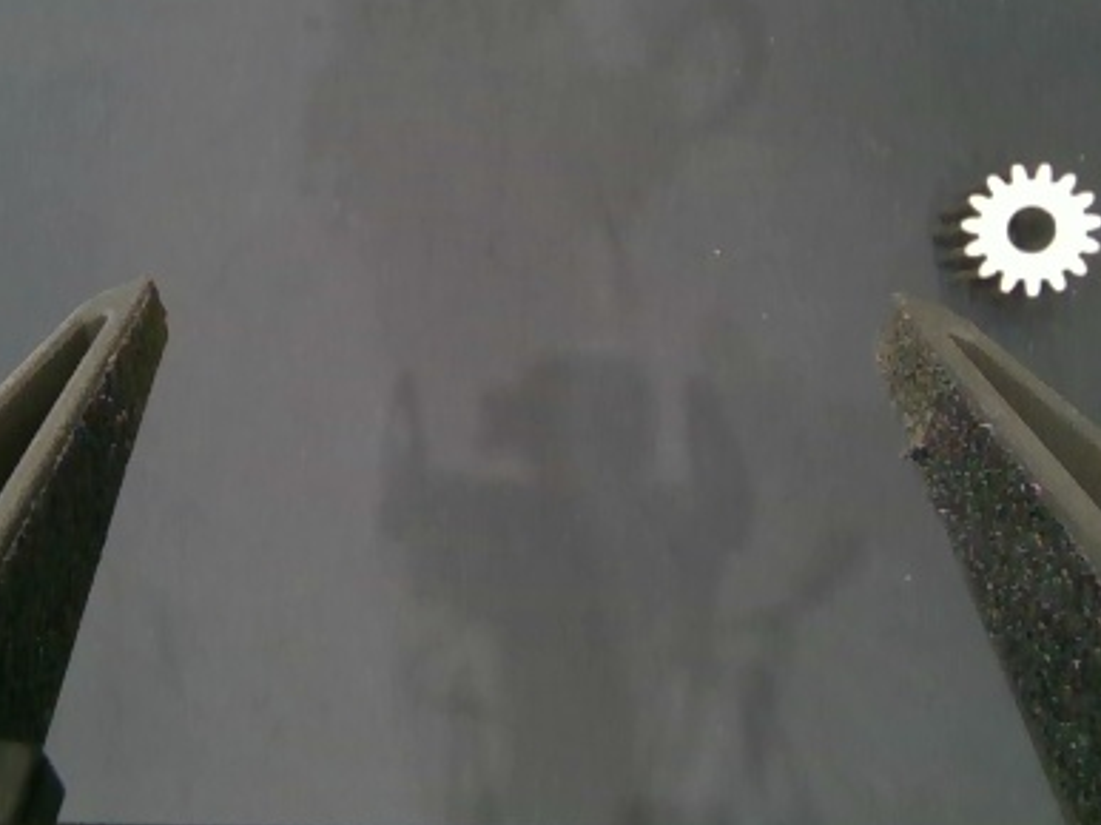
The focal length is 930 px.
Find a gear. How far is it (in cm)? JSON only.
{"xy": [1034, 226], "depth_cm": 30.1}
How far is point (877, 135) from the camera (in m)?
0.325
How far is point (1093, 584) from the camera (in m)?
0.081
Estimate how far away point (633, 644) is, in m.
0.339
